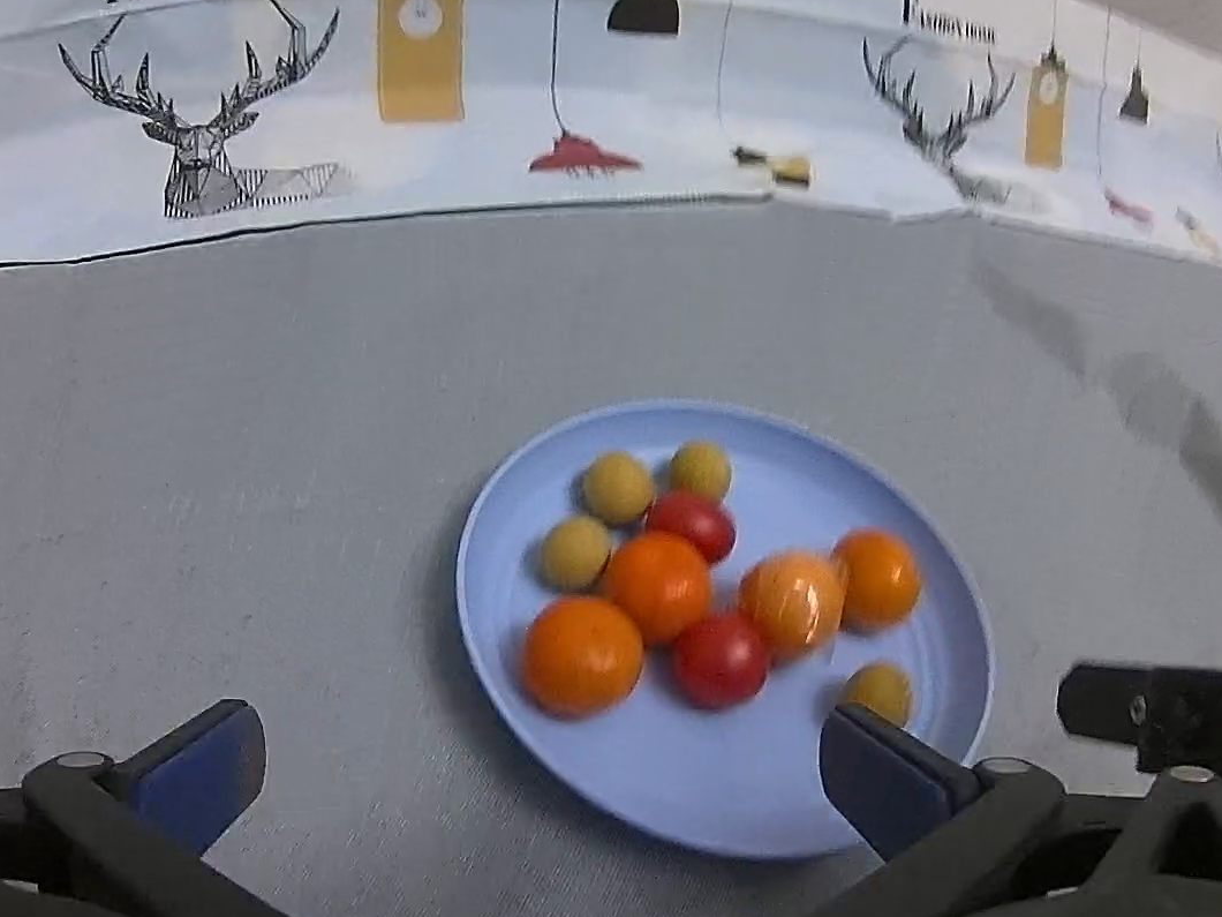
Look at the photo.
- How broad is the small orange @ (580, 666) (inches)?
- 1.6 inches.
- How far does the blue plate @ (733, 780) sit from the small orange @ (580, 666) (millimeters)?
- 65 millimeters.
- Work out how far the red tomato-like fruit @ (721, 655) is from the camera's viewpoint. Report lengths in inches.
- 10.9 inches.
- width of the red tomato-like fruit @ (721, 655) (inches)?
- 1.2 inches.
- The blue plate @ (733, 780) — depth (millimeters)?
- 268 millimeters.
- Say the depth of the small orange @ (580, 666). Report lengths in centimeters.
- 26.4 centimeters.
